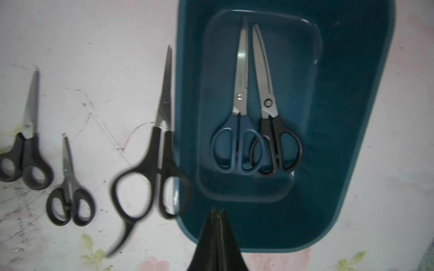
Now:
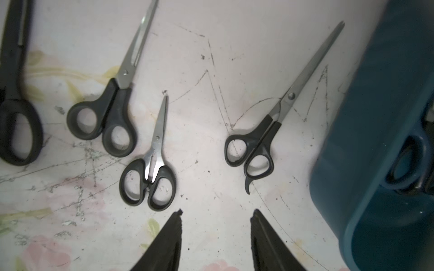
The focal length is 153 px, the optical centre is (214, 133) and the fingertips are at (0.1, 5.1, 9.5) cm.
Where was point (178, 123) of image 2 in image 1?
[81, 155]
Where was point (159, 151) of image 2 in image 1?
[71, 179]
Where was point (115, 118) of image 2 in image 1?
[27, 161]
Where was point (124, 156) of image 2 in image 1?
[45, 187]
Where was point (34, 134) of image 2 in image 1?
out of view
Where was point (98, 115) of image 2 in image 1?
[14, 161]
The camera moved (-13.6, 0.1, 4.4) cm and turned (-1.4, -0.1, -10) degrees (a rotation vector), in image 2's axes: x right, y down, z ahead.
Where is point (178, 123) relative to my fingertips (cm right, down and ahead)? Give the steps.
In image 1: (81, 155)
Lens distortion: small
With the camera's turn undone = (81, 155) rotated by (1.4, 0.1, 10) degrees = (80, 128)
Shift in x = 80 − 178 = -98 px
Pixels from centre = 80 − 214 = -134 px
Depth = (focal length × move right − pixels from centre × move ahead) / shift = (153 × (-13.6) − (-134) × 4.4) / (-98) = (-2080.8 − (-589.6)) / (-98) = -1491.2 / (-98) = 15.2 cm
Right of the camera = (x − centre x) × depth / focal length = (178 − 214) × 15.2 / 153 = -3.6 cm
Down from the camera = (y − centre y) × depth / focal length = (123 − 133) × 15.2 / 153 = -1.0 cm
From the fingertips = (right, down, depth) − fingertips = (-3.6, -1.0, 15.2) − (0.1, 5.1, 9.5) = (-3.7, -6.1, 5.7) cm
If I closed now, would that point be between the fingertips? no
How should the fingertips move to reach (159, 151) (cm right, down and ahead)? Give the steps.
In image 1: (71, 179)
Lens distortion: small
With the camera's turn undone = (71, 179) rotated by (1.4, 0.1, 10) degrees = (67, 150)
Shift in x = 67 − 159 = -92 px
Pixels from centre = 67 − 214 = -147 px
Depth = (focal length × move right − pixels from centre × move ahead) / shift = (153 × (-13.6) − (-147) × 4.4) / (-92) = (-2080.8 − (-646.8)) / (-92) = -1434 / (-92) = 15.6 cm
Right of the camera ≈ -5.7 cm
Down from the camera ≈ 1.7 cm
From the fingertips = (right, down, depth) − fingertips = (-5.7, 1.7, 15.6) − (0.1, 5.1, 9.5) = (-5.8, -3.4, 6.1) cm
If I closed now, would that point be between the fingertips? no
